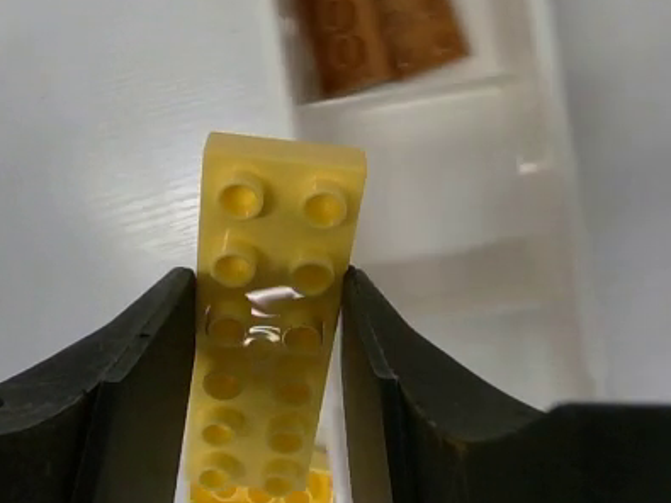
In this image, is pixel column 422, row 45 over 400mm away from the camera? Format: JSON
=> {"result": false}
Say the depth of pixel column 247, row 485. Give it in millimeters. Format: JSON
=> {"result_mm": 170}
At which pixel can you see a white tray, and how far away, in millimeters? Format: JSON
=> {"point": [549, 104], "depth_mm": 234}
